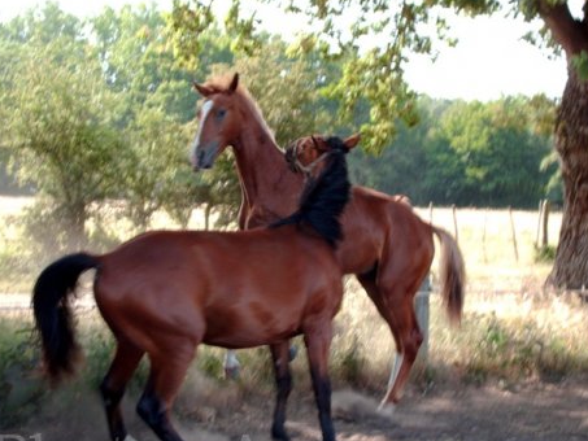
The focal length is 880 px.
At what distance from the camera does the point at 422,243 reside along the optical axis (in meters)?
7.43

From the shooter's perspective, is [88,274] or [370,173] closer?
[88,274]

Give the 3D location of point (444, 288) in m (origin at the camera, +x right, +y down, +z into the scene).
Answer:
(1.36, 0.62, 8.02)

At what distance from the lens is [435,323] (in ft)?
29.8

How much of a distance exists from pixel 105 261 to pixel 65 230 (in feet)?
42.6

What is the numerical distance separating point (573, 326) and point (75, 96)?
10.9 meters

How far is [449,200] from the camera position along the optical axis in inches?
2251

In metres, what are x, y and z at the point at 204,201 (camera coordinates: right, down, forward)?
(-1.84, -0.39, 18.14)

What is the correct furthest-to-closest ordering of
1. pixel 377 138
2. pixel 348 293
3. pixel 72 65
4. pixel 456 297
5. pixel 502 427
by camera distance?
pixel 72 65 → pixel 377 138 → pixel 348 293 → pixel 456 297 → pixel 502 427

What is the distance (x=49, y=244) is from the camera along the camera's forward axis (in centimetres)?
1767

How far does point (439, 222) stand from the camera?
1394 inches

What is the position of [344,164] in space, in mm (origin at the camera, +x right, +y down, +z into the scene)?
(345, -385, 6021)

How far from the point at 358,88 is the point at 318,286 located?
8.04 meters

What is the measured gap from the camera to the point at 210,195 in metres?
18.0

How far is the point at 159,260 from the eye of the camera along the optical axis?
5005mm

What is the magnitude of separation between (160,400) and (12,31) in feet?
154

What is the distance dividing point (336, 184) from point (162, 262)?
1.44m

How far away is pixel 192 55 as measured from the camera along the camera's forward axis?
13062 mm

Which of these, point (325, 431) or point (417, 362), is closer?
point (325, 431)

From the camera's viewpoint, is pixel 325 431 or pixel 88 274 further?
pixel 88 274

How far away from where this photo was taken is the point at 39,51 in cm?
1760

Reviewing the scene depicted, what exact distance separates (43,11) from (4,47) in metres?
21.7

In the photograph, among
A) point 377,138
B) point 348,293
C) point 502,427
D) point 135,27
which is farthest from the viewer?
point 135,27
